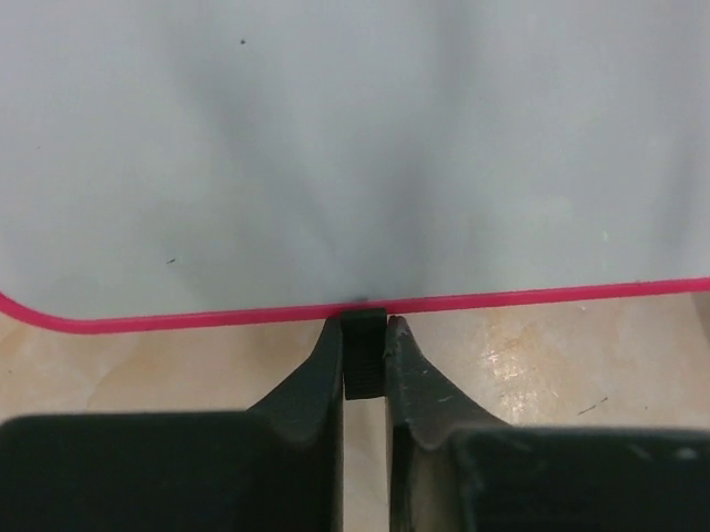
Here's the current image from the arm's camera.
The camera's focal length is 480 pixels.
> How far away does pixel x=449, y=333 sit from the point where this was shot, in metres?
About 0.172 m.
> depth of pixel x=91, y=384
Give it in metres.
About 0.169 m from the camera.
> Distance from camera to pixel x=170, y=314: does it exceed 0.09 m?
yes
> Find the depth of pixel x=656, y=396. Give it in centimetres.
Roughly 17.0 cm.
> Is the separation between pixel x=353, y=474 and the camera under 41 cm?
yes
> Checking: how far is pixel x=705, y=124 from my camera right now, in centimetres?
10.7 cm from the camera.
